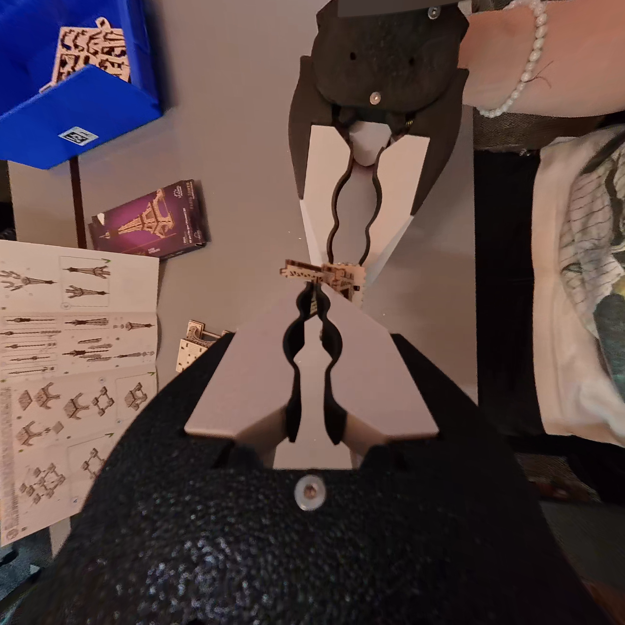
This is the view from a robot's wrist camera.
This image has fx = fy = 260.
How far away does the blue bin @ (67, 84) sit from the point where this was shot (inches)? 12 inches
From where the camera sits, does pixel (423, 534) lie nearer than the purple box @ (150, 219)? Yes
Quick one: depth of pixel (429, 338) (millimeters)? 304 millimeters
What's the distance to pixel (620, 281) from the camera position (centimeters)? 23 centimeters
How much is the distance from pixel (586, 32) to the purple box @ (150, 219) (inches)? 19 inches
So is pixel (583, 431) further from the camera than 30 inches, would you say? No
